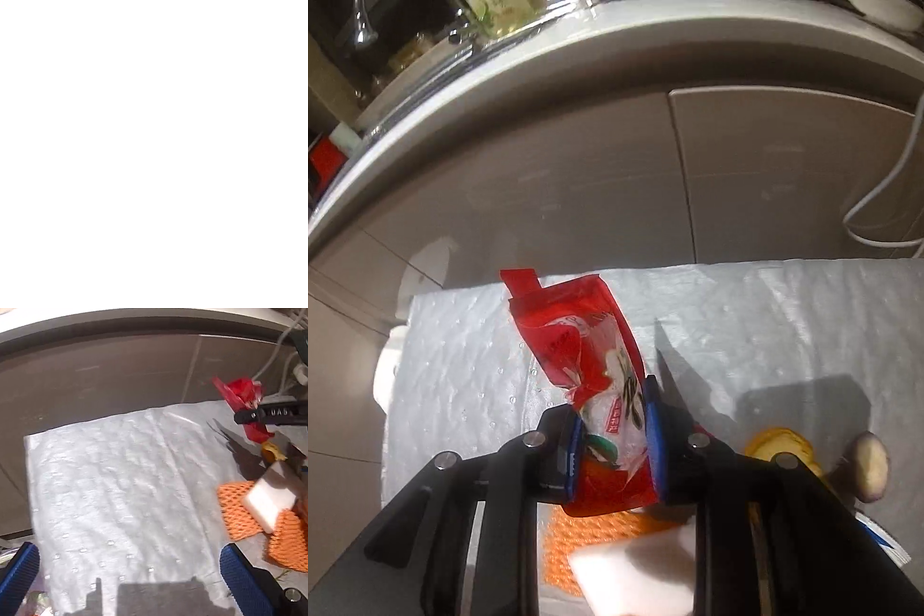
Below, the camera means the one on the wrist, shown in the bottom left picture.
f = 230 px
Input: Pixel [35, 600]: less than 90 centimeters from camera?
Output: yes
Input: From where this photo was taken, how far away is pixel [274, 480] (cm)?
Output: Roughly 29.7 centimeters.
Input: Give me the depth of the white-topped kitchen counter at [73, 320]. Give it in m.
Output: Close to 0.281 meters.
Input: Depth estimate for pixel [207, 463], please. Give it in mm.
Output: 340 millimeters.
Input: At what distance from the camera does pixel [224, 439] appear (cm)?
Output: About 37.3 centimeters from the camera.
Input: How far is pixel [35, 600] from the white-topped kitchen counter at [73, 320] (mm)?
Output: Around 606 millimeters.
